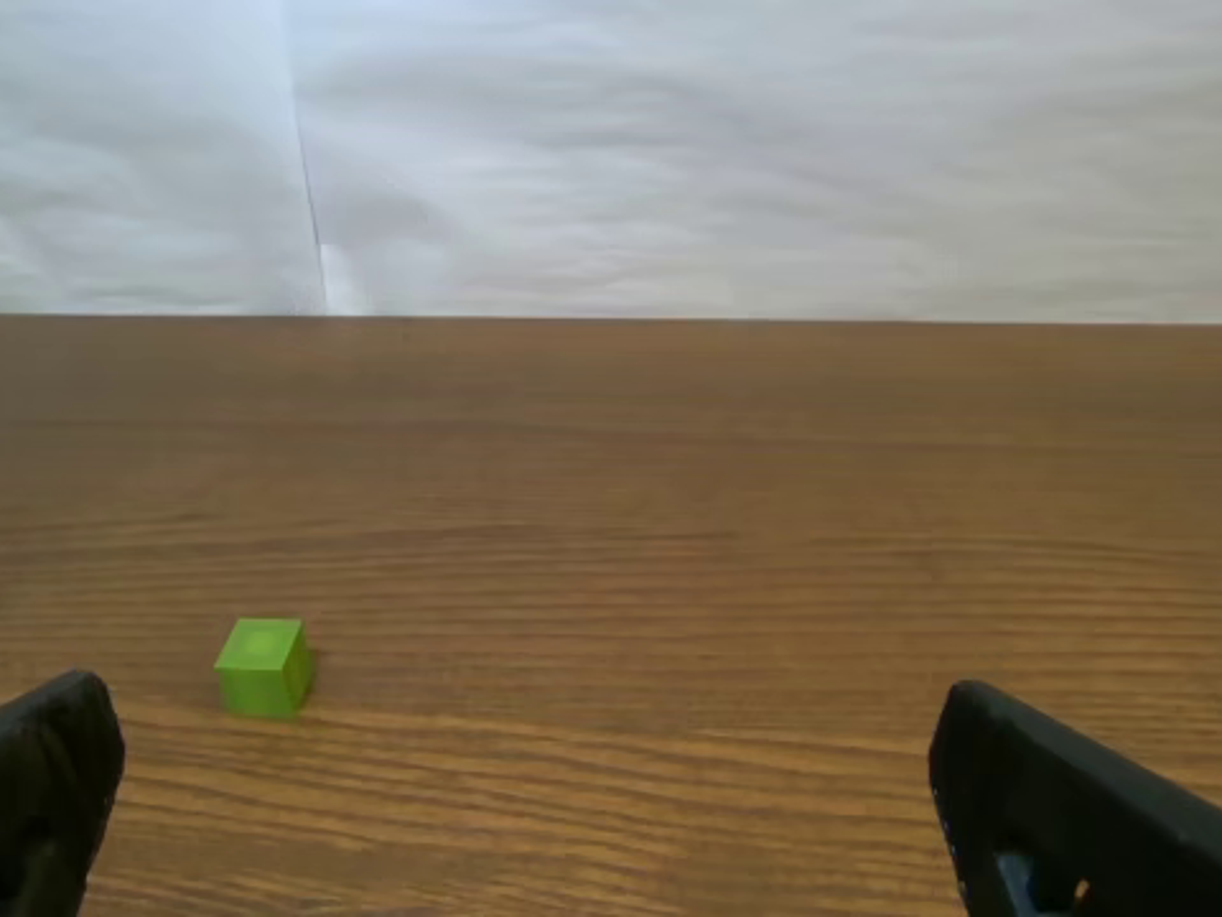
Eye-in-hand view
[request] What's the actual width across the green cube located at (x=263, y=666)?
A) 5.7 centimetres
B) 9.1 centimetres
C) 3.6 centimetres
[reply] C) 3.6 centimetres
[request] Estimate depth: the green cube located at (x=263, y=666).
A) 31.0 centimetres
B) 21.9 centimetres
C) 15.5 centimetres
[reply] A) 31.0 centimetres
